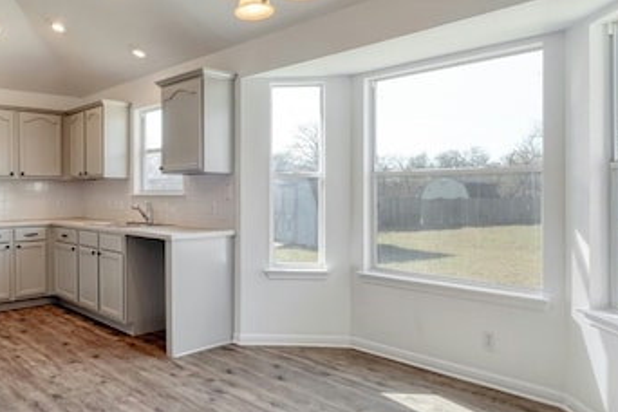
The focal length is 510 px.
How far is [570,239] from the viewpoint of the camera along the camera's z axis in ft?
11.0

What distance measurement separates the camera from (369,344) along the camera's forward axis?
4.19 m

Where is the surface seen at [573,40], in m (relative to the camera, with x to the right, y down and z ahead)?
(1.48, -0.96, 3.28)

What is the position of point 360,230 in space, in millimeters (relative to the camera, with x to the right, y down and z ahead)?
(369, 193, 4215)

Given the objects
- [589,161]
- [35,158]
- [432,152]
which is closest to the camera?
[589,161]

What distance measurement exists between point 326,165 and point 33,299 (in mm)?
3567

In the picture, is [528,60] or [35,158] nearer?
[528,60]

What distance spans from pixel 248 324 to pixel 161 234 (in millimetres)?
1080

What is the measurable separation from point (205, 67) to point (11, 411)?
9.55 ft

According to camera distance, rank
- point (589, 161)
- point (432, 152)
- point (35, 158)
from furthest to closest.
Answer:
point (35, 158)
point (432, 152)
point (589, 161)

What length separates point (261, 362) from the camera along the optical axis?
382cm

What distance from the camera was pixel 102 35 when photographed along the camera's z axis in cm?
447

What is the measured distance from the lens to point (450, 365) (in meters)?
3.77

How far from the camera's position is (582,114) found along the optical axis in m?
3.23

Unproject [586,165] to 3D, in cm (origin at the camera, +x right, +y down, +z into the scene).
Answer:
(151, -23, 322)

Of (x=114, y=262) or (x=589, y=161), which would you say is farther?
(x=114, y=262)

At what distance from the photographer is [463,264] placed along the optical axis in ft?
12.5

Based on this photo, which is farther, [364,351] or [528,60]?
[364,351]

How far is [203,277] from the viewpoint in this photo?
13.3ft

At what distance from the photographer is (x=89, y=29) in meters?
4.43

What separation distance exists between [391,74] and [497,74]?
0.75m

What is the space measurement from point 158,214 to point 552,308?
135 inches

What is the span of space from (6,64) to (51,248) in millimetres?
2091
